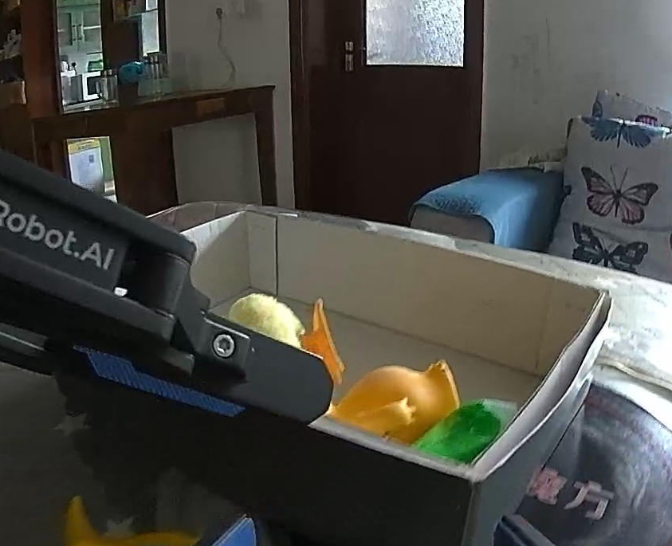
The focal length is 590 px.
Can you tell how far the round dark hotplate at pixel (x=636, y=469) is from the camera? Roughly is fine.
27 cm
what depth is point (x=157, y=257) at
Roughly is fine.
10 cm
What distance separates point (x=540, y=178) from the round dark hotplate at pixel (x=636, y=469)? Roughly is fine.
143 cm
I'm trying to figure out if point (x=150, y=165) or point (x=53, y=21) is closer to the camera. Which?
point (x=150, y=165)
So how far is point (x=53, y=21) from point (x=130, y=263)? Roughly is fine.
466 cm
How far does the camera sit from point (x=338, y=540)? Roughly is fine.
22 cm
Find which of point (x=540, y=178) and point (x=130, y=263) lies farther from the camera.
point (x=540, y=178)
